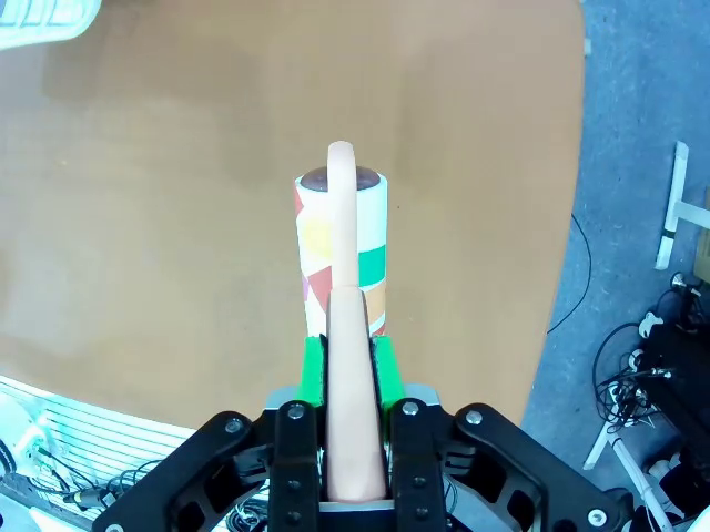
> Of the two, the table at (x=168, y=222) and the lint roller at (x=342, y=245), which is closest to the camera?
the lint roller
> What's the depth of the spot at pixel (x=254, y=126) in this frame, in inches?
about 15.2 in
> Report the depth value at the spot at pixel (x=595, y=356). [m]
about 1.228 m
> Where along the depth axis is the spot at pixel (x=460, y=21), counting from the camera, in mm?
about 341 mm
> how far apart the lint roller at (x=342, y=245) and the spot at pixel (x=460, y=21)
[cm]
about 31.7 cm
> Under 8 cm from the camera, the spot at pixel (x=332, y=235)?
no
